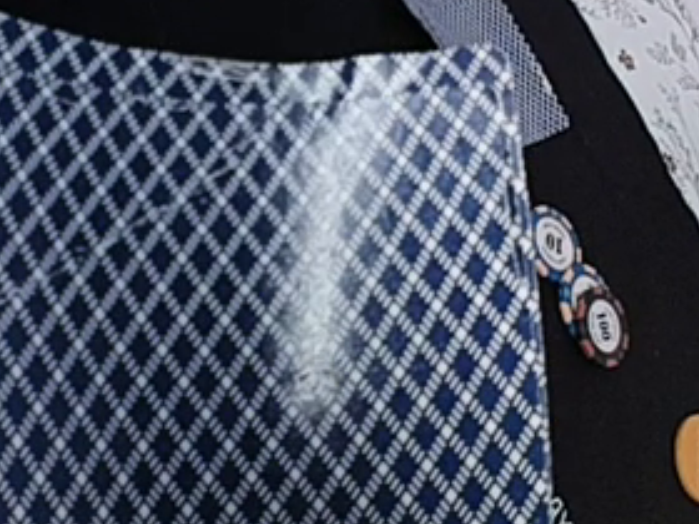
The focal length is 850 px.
**Tell me the distance from the viewpoint to point [161, 128]. Answer in centimeters.**
7.9 cm

**How far is point [662, 500] beyond point [458, 407] as seen from the camera? Answer in centimeters.**
31.5 cm

**Find which of point [188, 38] and point [223, 378] lies farther from the camera.**
Point [188, 38]

**Say whether point [637, 53] is located less than 20 cm from the camera that shot this.**
No

